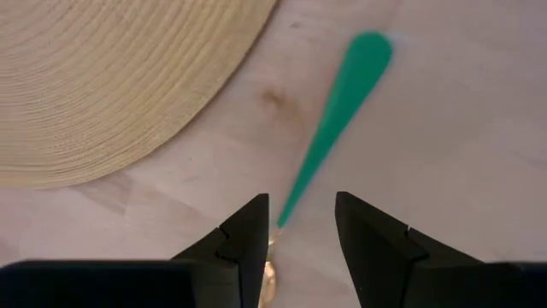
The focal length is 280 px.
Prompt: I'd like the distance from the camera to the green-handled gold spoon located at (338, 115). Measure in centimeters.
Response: 12.0

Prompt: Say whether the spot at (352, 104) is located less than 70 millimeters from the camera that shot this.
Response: no

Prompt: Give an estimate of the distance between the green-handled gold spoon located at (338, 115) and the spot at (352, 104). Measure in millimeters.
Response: 7

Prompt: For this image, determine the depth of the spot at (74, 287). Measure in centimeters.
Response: 3.5

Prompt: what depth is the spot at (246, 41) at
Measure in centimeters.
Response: 11.5

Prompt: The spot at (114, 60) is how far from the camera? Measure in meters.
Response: 0.128

